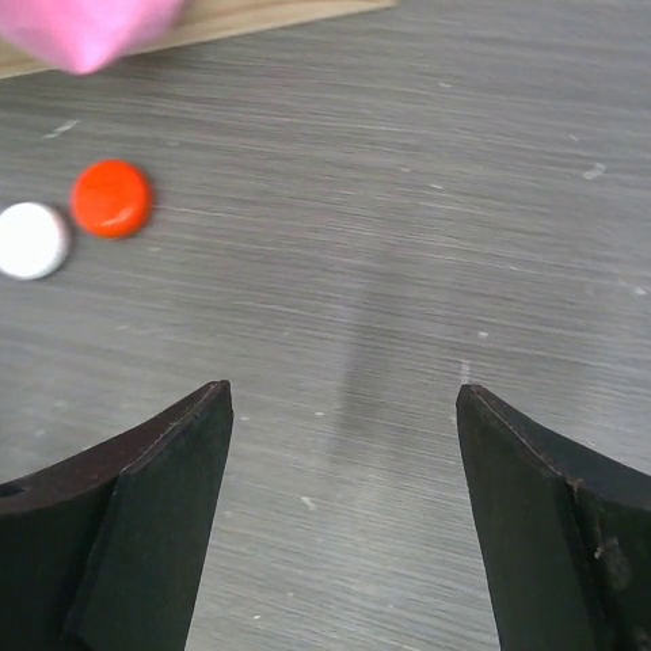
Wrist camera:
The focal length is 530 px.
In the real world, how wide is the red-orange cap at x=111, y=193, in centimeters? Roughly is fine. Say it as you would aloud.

five centimetres

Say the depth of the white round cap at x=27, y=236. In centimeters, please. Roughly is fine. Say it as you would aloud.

thirty-three centimetres

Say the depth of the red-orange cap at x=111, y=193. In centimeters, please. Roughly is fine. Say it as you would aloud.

thirty-two centimetres

